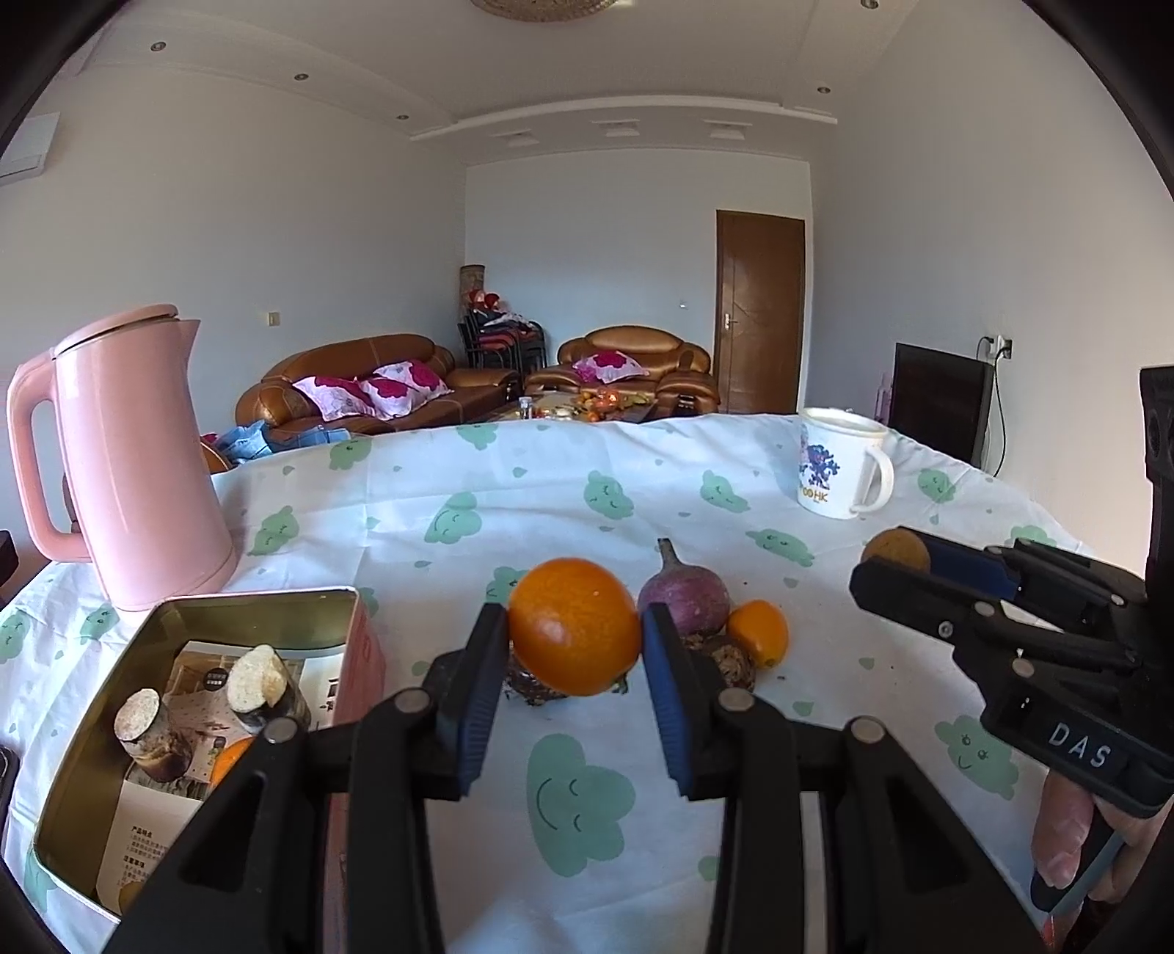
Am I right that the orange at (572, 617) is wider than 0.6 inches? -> yes
